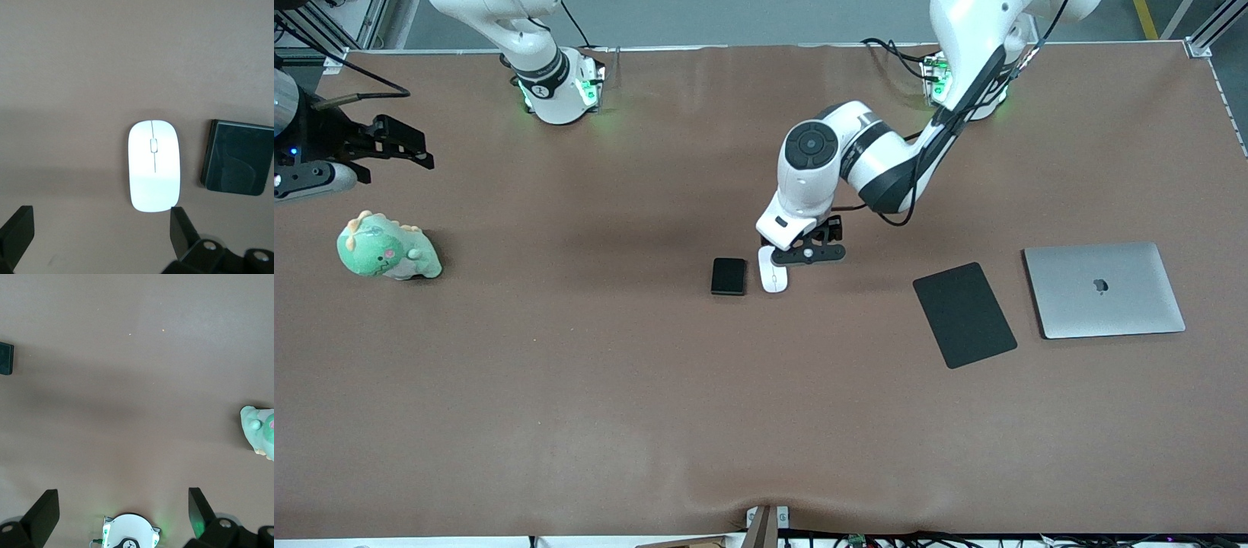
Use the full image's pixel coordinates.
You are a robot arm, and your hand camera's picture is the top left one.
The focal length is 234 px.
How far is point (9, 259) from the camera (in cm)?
11.8
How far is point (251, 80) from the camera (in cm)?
26.3
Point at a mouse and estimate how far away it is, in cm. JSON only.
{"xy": [154, 166], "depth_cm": 25.9}
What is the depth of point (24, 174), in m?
0.286
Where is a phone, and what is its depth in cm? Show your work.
Location: (240, 158)
Edges: (232, 193), (245, 123)
Size in the image = sqrt((245 - 232)^2 + (193 - 123)^2) = 71 px
True size: about 8.5 cm
Depth = focal length * true size / size in the image = 234 * 8.5 / 71 = 28.0 cm
